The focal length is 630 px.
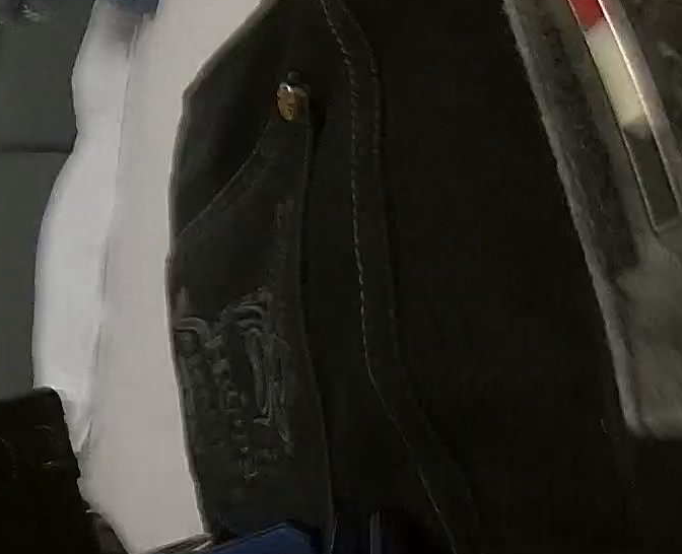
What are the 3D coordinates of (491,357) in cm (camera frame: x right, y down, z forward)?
(2.7, 1.4, 10.8)

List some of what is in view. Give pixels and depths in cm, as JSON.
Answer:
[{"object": "pants", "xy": [444, 327], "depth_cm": 11.8}]

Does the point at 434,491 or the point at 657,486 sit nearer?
the point at 657,486

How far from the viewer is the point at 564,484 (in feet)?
0.310

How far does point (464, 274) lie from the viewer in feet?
0.376

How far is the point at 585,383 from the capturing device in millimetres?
91

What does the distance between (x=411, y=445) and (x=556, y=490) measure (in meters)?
0.036

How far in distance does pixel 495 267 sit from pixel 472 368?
0.019 metres

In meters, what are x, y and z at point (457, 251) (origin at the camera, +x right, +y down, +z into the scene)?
(0.022, -0.005, 0.117)

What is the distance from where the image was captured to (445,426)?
0.385 ft

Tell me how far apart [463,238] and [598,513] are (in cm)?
5.5

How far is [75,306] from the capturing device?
4.458ft

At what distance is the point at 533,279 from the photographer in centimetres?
10.1

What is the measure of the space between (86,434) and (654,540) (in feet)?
4.261

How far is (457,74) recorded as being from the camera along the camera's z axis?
0.392 ft

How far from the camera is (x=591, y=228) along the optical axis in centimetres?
9.0
